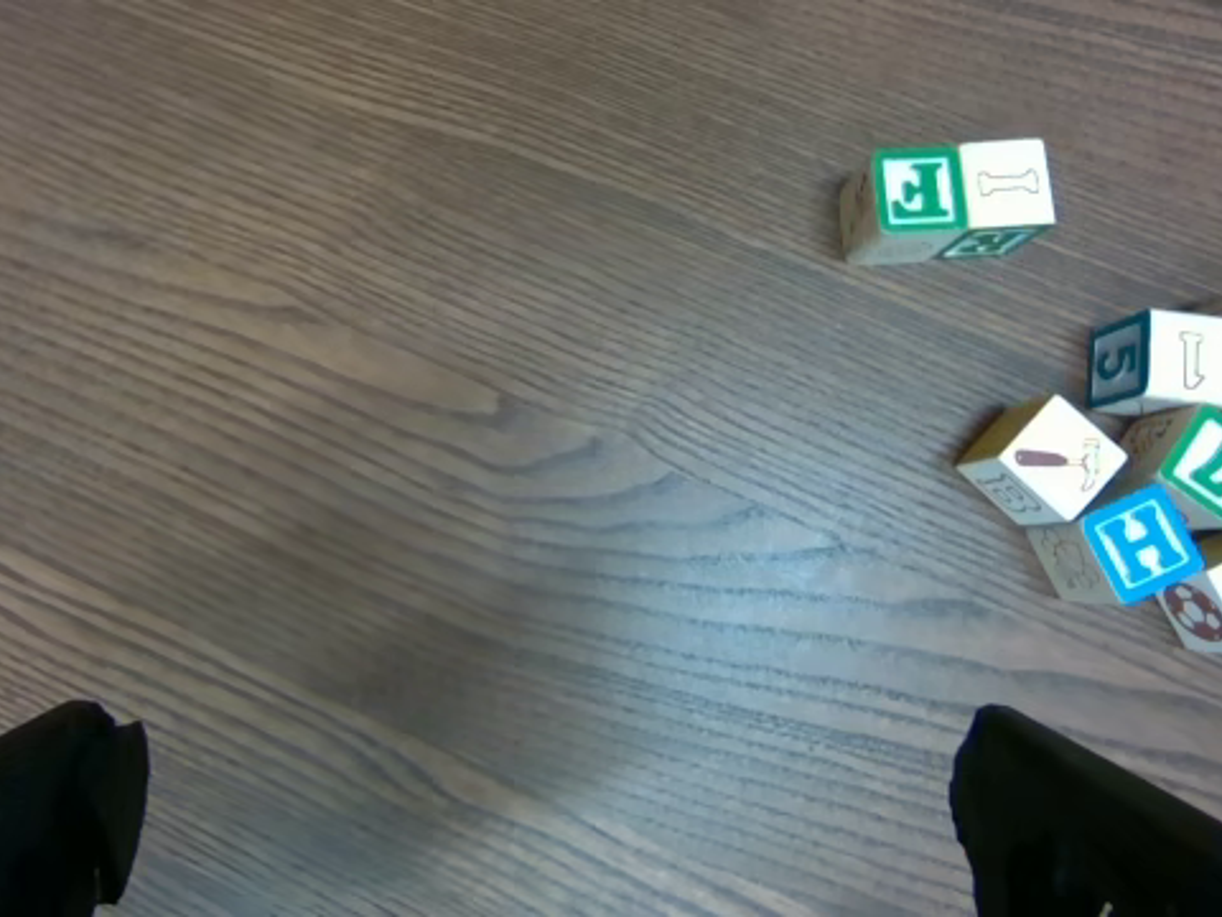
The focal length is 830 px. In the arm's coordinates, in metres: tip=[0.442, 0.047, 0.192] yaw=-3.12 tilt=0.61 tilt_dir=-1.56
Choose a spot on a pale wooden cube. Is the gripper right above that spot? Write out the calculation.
Pale wooden cube: pixel (1042, 459)
Going straight down, the gripper lands at: (510, 646)
Error right in the image ≈ 0.171 m
Error up in the image ≈ 0.061 m
Image right, in the arm's axes = (cos(yaw), sin(yaw)) = (cos(-3.12), sin(-3.12)) = (-1.000, -0.022)
Image up, in the arm's axes = (-sin(yaw), cos(yaw)) = (0.022, -1.000)
Move = error right × image right + error up × image up = 0.171 × (-1.000, -0.022) + 0.061 × (0.022, -1.000) = (-0.170, -0.065) m
New position = tip + move = (0.442, 0.047) + (-0.170, -0.065) = (0.272, -0.018) m
Length of the move = √((-0.170)² + (-0.065)²) = 0.182 m
Lined up (within 0.02 m)? 0.182 ≥ 0.02, so no
